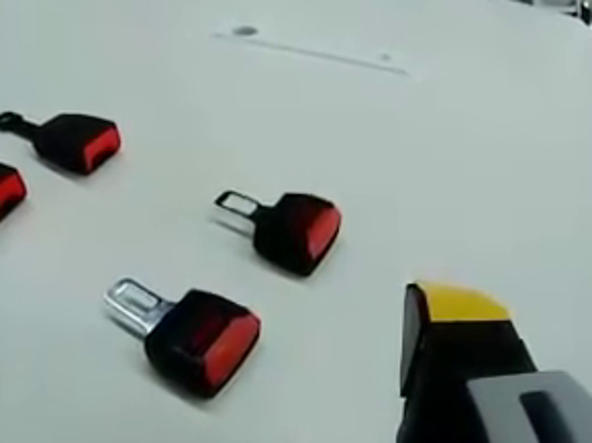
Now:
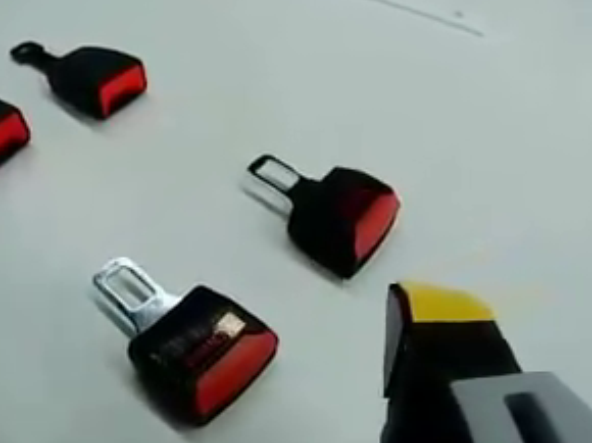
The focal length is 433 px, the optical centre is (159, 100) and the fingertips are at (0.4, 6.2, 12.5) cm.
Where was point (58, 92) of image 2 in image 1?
[43, 154]
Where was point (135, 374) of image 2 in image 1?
[150, 364]
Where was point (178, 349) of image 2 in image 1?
[183, 338]
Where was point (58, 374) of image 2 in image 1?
[85, 376]
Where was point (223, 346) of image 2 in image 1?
[219, 330]
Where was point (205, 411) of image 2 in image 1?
[214, 381]
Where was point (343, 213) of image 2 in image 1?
[296, 227]
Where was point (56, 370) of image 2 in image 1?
[82, 373]
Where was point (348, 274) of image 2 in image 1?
[306, 273]
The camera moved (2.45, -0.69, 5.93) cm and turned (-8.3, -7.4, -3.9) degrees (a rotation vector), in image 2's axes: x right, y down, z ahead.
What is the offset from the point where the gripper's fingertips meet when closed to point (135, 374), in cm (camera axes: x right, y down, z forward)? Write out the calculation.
Same point in image 1: (150, 364)
Lens distortion: noticeable, but triangulation still works here
Corrected for the turn = (150, 364) rotated by (8.3, 7.4, 3.9) degrees = (190, 286)
Parallax in y = 286 - 374 = -88 px
Pixels from centre = 286 - 100 = 186 px
Depth = (focal length · move down - pixels from centre · move ahead) / parallax = (433 · (-0.69) - 186 · 5.93) / (-88) = (-298.77 - 1102.98) / (-88) = -1401.75 / (-88) = 15.9 cm
Right of the camera ≈ -1.0 cm
Down from the camera ≈ 11.8 cm
From the fingertips = (right, down, depth) - fingertips = (-1.0, 11.8, 15.9) - (0.4, 6.2, 12.5) = (-1.4, 5.6, 3.4) cm
Between the fingers? no
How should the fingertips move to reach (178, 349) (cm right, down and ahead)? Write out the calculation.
Same point in image 1: (183, 338)
Lens distortion: noticeable, but triangulation still works here
Corrected for the turn = (183, 338) rotated by (8.3, 7.4, 3.9) degrees = (223, 267)
Parallax in y = 267 - 349 = -82 px
Pixels from centre = 267 - 100 = 167 px
Depth = (focal length · move down - pixels from centre · move ahead) / parallax = (433 · (-0.69) - 167 · 5.93) / (-82) = (-298.77 - 990.31) / (-82) = -1289.08 / (-82) = 15.7 cm
Right of the camera ≈ 0.8 cm
Down from the camera ≈ 10.3 cm
From the fingertips = (right, down, depth) - fingertips = (0.8, 10.3, 15.7) - (0.4, 6.2, 12.5) = (0.4, 4.1, 3.2) cm
Between the fingers? no
